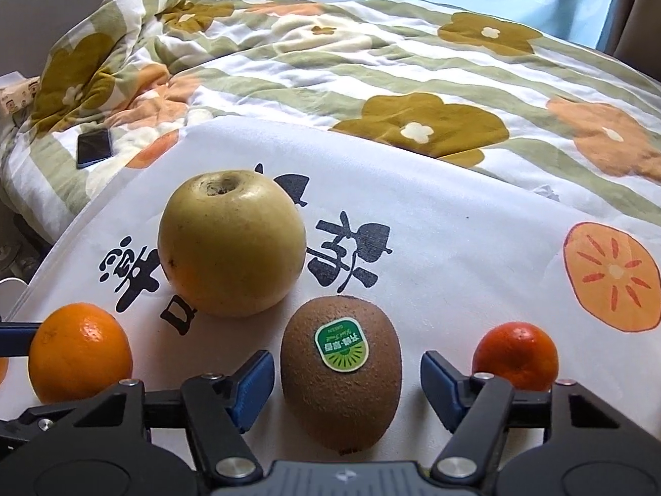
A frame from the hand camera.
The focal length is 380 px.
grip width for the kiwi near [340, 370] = 4.1 cm
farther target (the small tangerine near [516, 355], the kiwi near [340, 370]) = the small tangerine
